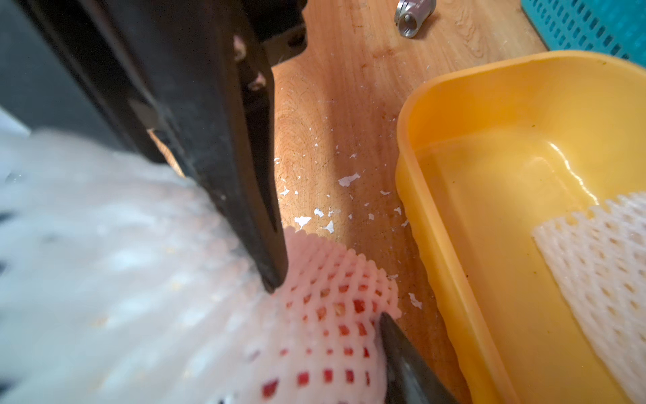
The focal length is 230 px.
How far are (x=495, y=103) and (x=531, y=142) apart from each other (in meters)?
0.055

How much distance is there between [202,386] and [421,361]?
6.2 cm

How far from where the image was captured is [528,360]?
0.138m

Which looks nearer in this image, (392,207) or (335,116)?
(392,207)

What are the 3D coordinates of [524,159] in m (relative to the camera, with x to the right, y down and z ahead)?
(0.177, -0.029, 0.192)

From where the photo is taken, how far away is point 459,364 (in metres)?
0.142

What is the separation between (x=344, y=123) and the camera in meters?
0.232

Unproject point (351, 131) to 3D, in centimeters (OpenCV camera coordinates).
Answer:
(3.5, -6.1, 22.7)

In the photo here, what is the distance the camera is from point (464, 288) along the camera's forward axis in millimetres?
102

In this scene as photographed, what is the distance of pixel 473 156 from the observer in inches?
7.78

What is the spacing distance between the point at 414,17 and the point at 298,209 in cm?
24.5

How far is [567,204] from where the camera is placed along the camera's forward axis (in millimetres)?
173

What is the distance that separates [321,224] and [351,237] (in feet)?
0.086

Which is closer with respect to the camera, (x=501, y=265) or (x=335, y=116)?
(x=501, y=265)

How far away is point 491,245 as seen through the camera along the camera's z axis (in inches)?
6.57

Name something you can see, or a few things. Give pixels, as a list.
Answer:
- yellow tray [402, 167]

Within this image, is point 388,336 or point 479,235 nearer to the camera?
point 388,336

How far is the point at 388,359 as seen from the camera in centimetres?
7.7
